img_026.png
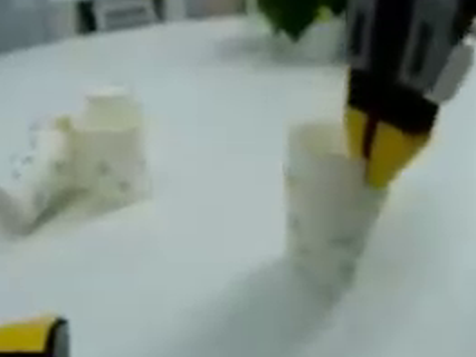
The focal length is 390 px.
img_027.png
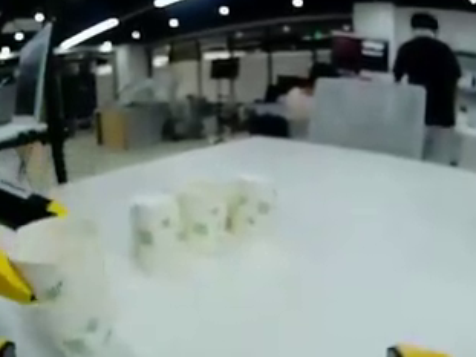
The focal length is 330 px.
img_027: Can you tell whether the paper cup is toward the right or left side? Left.
